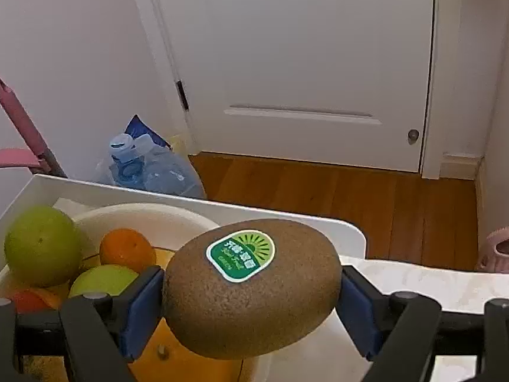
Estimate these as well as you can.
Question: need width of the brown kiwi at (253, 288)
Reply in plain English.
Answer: To fit around the brown kiwi at (253, 288), the fingers should spread 0.055 metres.

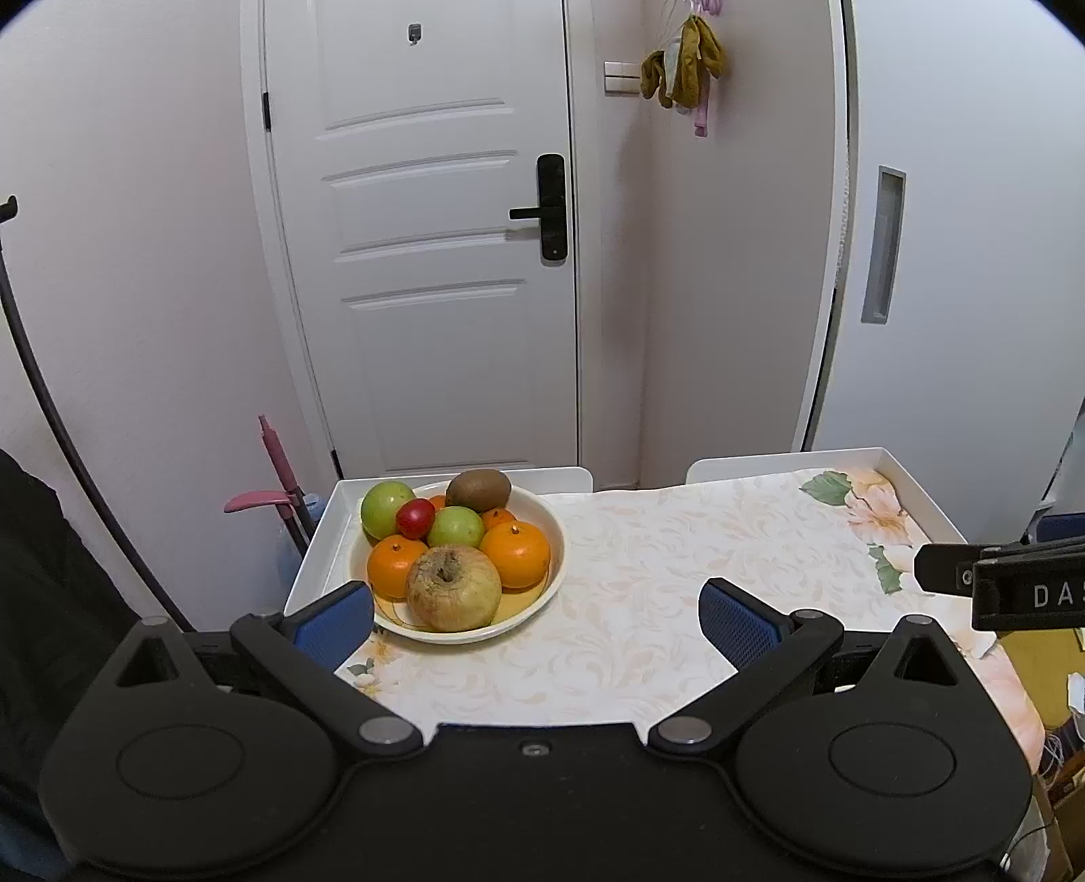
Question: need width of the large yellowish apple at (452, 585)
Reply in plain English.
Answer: To fit around the large yellowish apple at (452, 585), the fingers should spread 0.071 metres.

